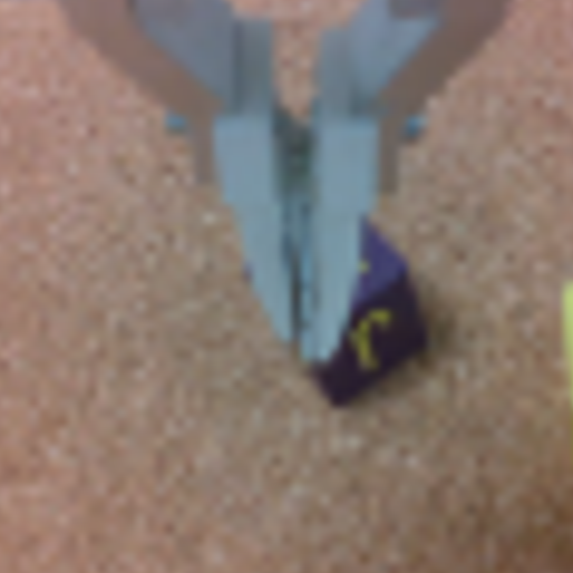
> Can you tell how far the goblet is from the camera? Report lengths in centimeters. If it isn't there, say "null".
null
